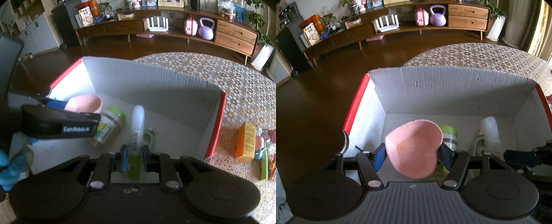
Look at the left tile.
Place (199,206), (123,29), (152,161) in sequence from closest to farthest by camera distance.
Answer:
(199,206) → (152,161) → (123,29)

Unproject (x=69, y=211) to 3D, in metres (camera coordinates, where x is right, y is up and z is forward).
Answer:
(-0.026, -0.037, 0.036)

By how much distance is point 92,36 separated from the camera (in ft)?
6.16

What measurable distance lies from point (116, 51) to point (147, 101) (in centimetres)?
149.3

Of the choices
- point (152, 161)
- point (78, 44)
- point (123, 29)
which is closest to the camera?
point (152, 161)

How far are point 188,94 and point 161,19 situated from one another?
161.2 cm

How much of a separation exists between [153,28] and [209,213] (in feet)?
5.70

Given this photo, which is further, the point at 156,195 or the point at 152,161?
the point at 152,161

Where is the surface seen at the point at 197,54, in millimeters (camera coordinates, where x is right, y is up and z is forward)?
(214, 219, 368)

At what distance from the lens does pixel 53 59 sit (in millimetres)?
1830

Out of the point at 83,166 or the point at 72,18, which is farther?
the point at 72,18

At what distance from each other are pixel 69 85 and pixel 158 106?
189mm

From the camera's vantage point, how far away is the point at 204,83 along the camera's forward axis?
147 millimetres

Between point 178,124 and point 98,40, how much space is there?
2169 mm

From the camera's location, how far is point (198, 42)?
4.374 ft

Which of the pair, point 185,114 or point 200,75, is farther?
point 200,75

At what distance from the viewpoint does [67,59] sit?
1.65 metres

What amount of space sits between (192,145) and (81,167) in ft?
0.62

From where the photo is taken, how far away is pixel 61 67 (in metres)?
1.53

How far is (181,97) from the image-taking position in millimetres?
187

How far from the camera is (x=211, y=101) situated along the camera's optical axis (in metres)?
0.16

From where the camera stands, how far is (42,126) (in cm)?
8.7

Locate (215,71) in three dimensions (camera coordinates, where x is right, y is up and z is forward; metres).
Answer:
(0.238, 0.137, 0.310)
